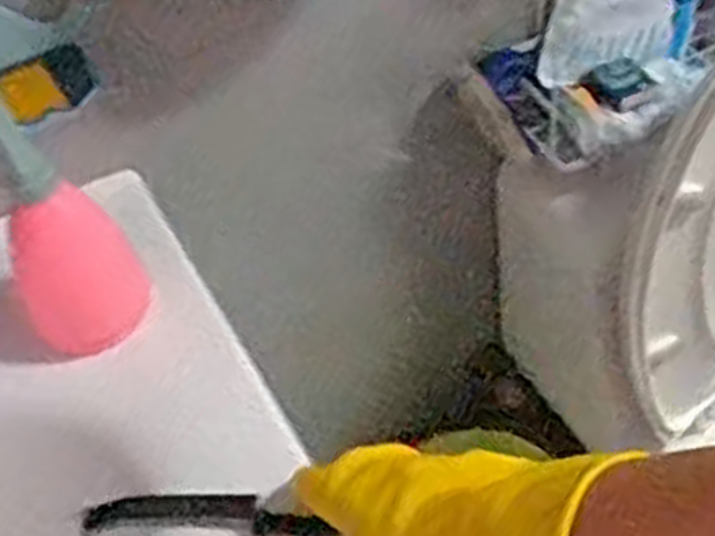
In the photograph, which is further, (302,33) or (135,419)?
(302,33)

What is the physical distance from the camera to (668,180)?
1048mm

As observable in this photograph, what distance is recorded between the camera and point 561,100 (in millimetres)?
1021

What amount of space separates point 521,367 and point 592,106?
384 millimetres

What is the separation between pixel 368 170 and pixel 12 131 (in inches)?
20.07

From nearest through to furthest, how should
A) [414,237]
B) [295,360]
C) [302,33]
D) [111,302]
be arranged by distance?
[111,302], [302,33], [414,237], [295,360]

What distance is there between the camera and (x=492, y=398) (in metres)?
1.332

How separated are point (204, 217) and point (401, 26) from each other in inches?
13.95

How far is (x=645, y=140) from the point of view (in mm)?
1028

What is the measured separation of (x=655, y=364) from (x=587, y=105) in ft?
0.859

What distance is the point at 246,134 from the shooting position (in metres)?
1.158

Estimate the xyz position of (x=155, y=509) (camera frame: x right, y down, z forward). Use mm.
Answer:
(-127, 152, 739)

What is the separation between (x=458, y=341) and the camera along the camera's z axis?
129.5 cm

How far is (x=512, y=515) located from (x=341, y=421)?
846 millimetres

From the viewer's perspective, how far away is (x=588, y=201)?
106.6 centimetres

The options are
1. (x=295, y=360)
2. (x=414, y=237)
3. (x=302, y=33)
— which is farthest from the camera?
(x=295, y=360)

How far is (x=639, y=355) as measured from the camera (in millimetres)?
1070

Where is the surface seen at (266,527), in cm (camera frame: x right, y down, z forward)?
(-5.5, 15.9, 71.2)

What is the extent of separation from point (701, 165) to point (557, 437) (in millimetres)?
424

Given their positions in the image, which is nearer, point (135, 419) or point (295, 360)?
point (135, 419)

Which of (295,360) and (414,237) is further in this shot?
(295,360)

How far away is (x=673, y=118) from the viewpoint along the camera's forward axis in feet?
3.332

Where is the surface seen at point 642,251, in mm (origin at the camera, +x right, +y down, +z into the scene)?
(274, -15, 1043)
